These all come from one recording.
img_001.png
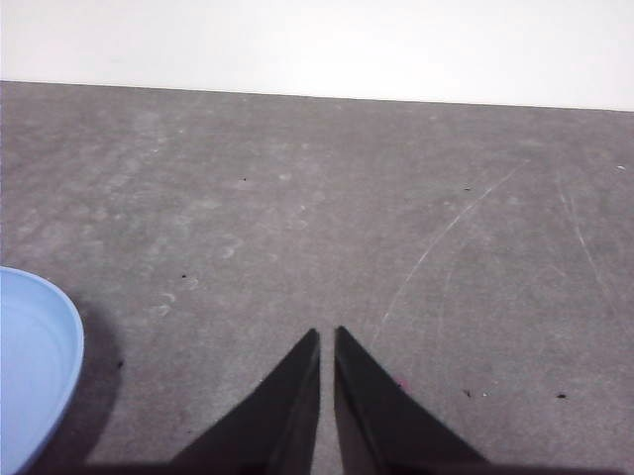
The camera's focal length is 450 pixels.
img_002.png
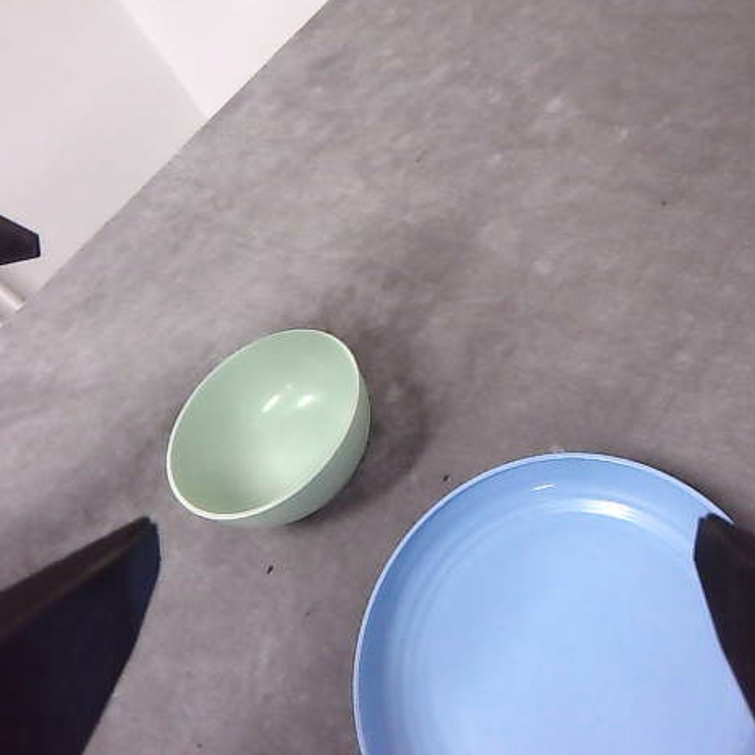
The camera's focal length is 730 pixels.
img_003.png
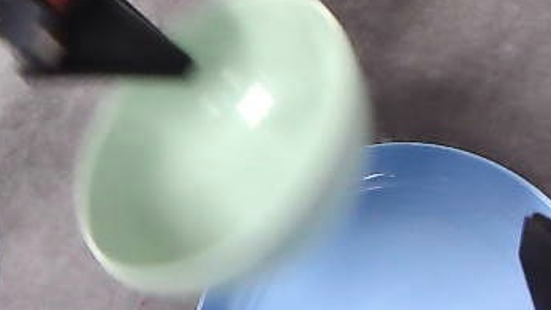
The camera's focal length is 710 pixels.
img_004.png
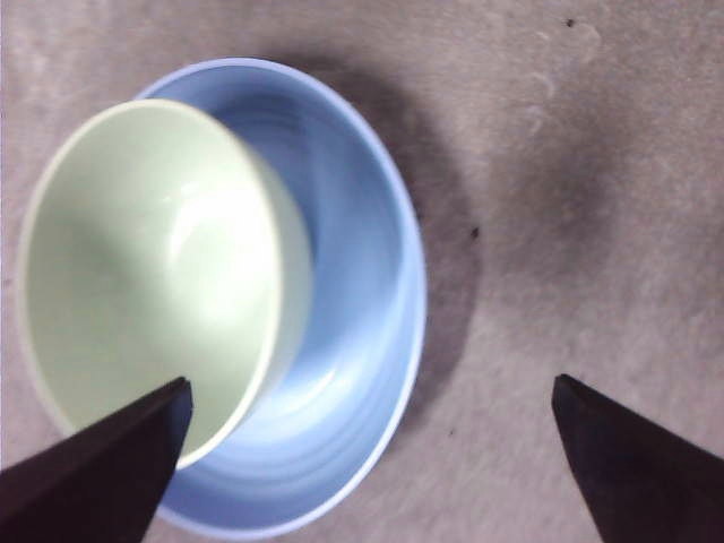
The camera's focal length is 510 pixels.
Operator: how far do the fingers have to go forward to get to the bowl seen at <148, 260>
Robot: Close to 136 mm.
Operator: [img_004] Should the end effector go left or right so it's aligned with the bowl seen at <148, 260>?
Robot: The bowl seen at <148, 260>? left.
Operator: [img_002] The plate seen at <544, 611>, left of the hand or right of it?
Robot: The answer is right.
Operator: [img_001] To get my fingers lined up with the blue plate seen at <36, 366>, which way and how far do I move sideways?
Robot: That's 163 mm left.
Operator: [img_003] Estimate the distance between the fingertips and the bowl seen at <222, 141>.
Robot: 231 mm in a straight line.
